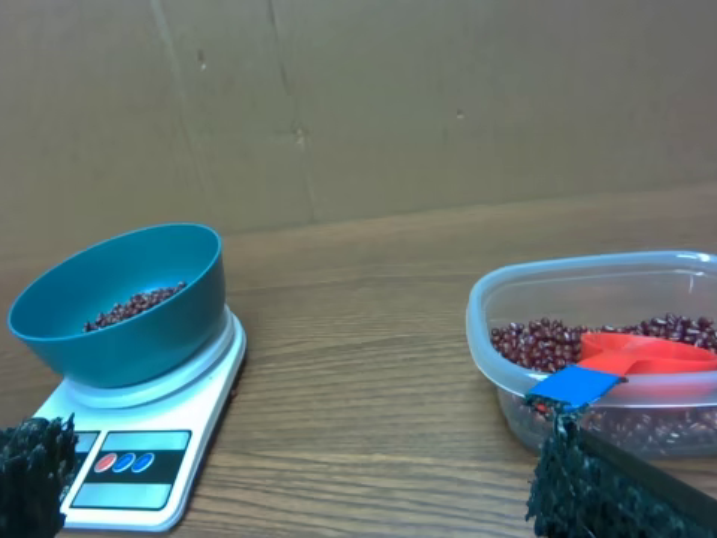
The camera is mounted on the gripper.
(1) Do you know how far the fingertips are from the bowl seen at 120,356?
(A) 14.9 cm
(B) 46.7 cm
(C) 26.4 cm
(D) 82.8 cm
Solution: C
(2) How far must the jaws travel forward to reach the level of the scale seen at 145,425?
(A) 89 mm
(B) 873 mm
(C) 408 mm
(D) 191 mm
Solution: D
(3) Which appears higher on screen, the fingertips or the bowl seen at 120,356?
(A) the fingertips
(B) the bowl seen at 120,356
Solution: B
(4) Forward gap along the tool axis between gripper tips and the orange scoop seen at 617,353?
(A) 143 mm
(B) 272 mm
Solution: A
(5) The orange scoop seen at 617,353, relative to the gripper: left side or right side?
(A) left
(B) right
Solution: B
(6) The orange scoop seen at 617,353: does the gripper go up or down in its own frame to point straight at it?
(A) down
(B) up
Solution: A
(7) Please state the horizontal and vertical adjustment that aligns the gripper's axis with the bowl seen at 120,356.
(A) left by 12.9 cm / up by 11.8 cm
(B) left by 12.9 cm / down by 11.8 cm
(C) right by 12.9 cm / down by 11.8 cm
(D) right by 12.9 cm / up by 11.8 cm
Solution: B
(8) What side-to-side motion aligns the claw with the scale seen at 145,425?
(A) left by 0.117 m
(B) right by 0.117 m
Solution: A
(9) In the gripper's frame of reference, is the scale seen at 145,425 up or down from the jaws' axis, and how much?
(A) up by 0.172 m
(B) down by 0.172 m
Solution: B
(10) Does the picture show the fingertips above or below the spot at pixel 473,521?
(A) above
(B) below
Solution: A
